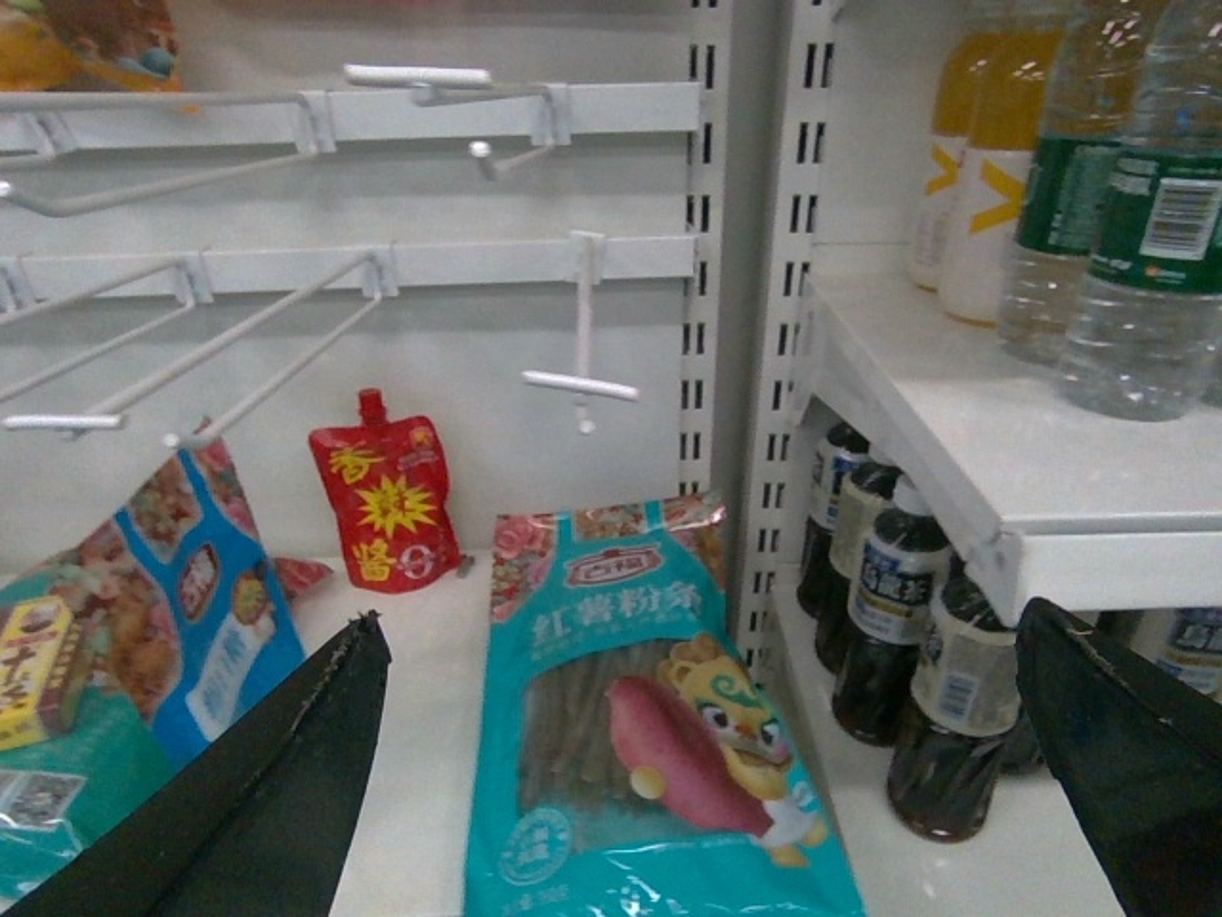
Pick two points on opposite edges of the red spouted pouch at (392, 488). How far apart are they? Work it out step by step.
Physical size ~ 9.2 cm
Edge pixels: (333, 506), (447, 472)
Apparent size = sqrt((447 - 333)**2 + (506 - 472)**2) = 119 px
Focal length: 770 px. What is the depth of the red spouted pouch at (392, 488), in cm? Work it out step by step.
Depth = focal length * physical size / apparent size = 770 * 9.2 / 119 = 59.5 cm
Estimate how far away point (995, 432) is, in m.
0.349
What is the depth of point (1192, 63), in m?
0.295
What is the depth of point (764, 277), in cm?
60.4
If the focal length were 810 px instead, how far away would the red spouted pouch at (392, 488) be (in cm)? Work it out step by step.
Depth = focal length * physical size / apparent size = 810 * 9.2 / 119 = 62.6 cm
